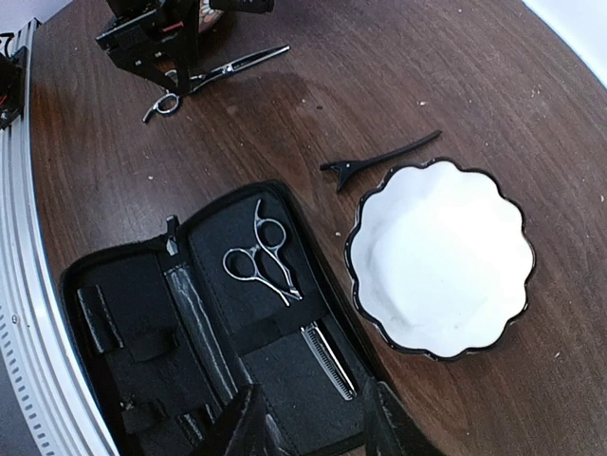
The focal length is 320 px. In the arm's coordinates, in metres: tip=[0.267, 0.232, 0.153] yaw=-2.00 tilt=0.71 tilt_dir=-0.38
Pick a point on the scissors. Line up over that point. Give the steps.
Scissors: pixel (270, 251)
Where the gripper would land: (322, 355)
Gap right in the image ≈ -0.036 m
Gap up in the image ≈ 0.078 m
Image right, in the arm's axes = (cos(yaw), sin(yaw)) = (cos(-2.00), sin(-2.00)) = (-0.416, -0.909)
Image up, in the arm's axes = (-sin(yaw), cos(yaw)) = (0.909, -0.416)
Move = gap right × image right + gap up × image up = -0.036 × (-0.416, -0.909) + 0.078 × (0.909, -0.416) = (0.086, 0.000) m
Goal = tip + move = (0.267, 0.232) + (0.086, 0.000) = (0.353, 0.232) m
Length of the move = √(0.086² + 0.000²) = 0.086 m
Lined up to begin with (within 0.02 m)? 0.086 ≥ 0.02, so no
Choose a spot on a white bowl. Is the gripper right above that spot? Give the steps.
White bowl: pixel (441, 260)
Where the gripper would land: (322, 355)
Gap right in the image ≈ 0.094 m
Gap up in the image ≈ 0.065 m
Image right, in the arm's axes = (cos(yaw), sin(yaw)) = (cos(-2.00), sin(-2.00)) = (-0.416, -0.909)
Image up, in the arm's axes = (-sin(yaw), cos(yaw)) = (0.909, -0.416)
Move = gap right × image right + gap up × image up = 0.094 × (-0.416, -0.909) + 0.065 × (0.909, -0.416) = (0.020, -0.112) m
Goal = tip + move = (0.267, 0.232) + (0.020, -0.112) = (0.287, 0.120) m
Length of the move = √(0.020² + (-0.112)²) = 0.114 m
Lined up (within 0.02 m)? 0.114 ≥ 0.02, so no
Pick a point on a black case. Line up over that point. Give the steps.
Black case: pixel (172, 334)
Where the gripper would land: (322, 355)
Gap right in the image ≈ -0.114 m
Gap up in the image ≈ 0.013 m
Image right, in the arm's axes = (cos(yaw), sin(yaw)) = (cos(-2.00), sin(-2.00)) = (-0.416, -0.909)
Image up, in the arm's axes = (-sin(yaw), cos(yaw)) = (0.909, -0.416)
Move = gap right × image right + gap up × image up = -0.114 × (-0.416, -0.909) + 0.013 × (0.909, -0.416) = (0.059, 0.098) m
Goal = tip + move = (0.267, 0.232) + (0.059, 0.098) = (0.326, 0.330) m
Length of the move = √(0.059² + 0.098²) = 0.114 m
Lined up to begin with (within 0.02 m)? 0.114 ≥ 0.02, so no
